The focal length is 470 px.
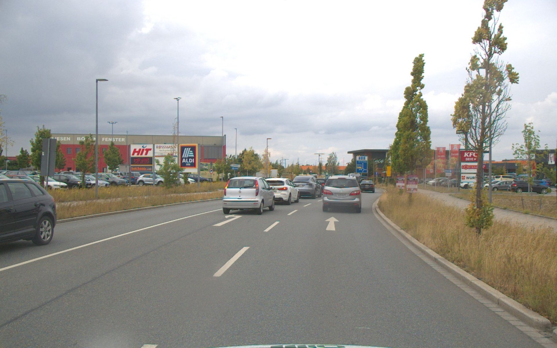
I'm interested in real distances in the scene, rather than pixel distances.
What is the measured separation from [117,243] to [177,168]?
30.3 m

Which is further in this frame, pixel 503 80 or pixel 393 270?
pixel 503 80

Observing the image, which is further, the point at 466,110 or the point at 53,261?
the point at 466,110

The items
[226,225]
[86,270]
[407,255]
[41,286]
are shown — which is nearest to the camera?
[41,286]

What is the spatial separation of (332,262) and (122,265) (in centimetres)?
363

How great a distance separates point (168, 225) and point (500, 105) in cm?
986

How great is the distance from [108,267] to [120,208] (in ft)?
46.6

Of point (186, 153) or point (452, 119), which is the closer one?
point (452, 119)

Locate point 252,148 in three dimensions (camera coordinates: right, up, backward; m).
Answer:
(-4.38, 3.16, -66.73)

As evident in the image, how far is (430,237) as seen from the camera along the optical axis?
10.8 m

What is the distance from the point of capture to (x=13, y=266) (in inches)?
308

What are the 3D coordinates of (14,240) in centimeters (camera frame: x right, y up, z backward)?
(-531, -131, -925)

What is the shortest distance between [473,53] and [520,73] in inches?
45.3

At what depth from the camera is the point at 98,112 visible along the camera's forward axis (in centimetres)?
2933

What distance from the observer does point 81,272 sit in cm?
725

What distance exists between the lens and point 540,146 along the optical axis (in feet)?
106

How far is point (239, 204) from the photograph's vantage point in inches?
730

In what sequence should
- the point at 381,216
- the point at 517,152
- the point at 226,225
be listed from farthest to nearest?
the point at 517,152
the point at 381,216
the point at 226,225

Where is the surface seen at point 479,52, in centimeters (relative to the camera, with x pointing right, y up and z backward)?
(447, 256, -1064)

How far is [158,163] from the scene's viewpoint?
1577 inches

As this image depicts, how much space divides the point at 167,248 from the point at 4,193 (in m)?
3.55

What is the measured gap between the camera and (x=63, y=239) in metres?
11.0

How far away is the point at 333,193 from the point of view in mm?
20276
